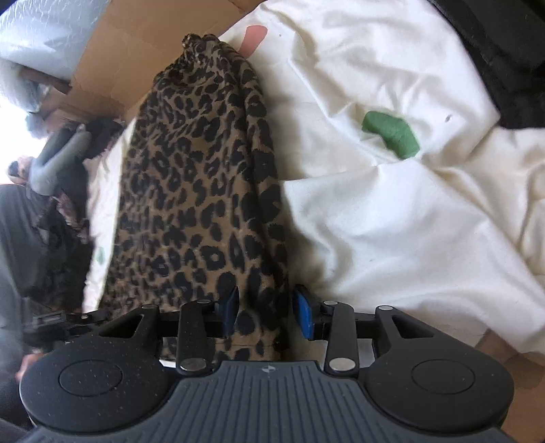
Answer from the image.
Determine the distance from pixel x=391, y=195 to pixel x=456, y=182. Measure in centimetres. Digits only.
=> 3.3
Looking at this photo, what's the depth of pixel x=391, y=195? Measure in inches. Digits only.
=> 4.2
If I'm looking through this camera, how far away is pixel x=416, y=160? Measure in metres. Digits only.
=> 0.097
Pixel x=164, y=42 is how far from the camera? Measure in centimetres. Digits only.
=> 34.7
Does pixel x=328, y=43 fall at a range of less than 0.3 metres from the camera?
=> yes
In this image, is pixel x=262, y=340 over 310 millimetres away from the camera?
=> no
